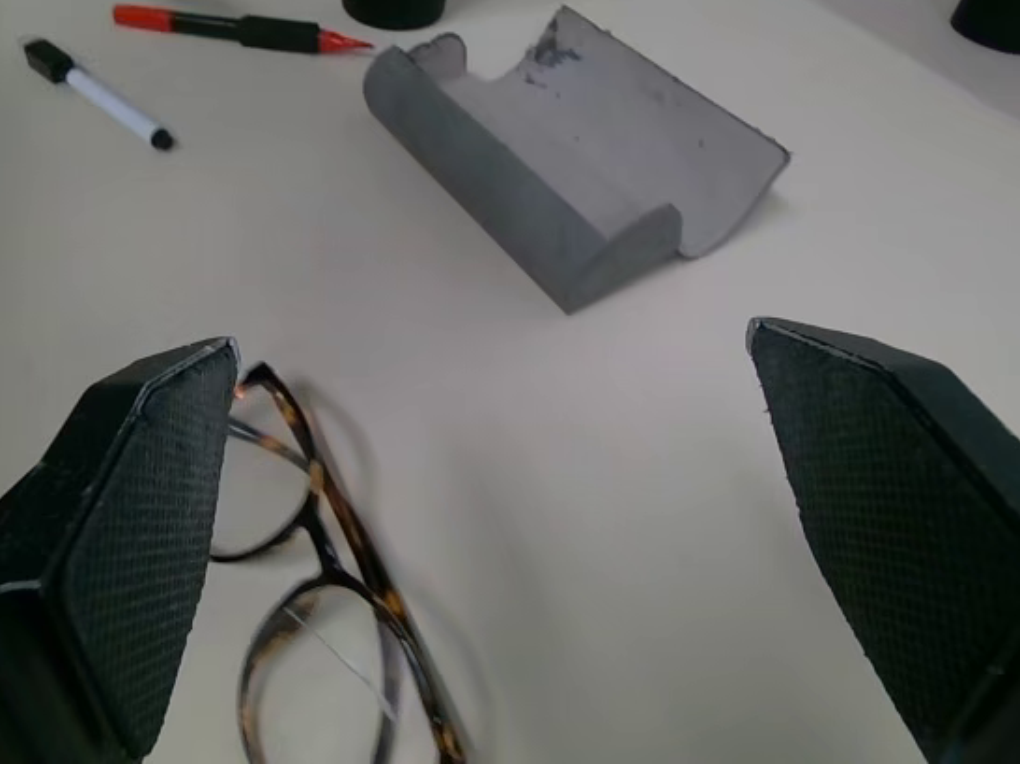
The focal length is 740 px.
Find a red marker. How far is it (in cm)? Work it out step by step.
Pixel: (269, 34)
Edge pixels: (114, 16), (370, 44)
Size in pixels = sqrt((370 - 114)**2 + (44 - 16)**2) = 258 px
Actual size ~ 13.6 cm
Depth = focal length * actual size / size in pixels = 740 * 13.6 / 258 = 39.0 cm
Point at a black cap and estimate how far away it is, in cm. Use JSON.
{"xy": [49, 62], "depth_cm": 33.7}
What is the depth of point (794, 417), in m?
0.09
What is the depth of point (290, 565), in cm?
19.7
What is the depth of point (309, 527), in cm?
20.2
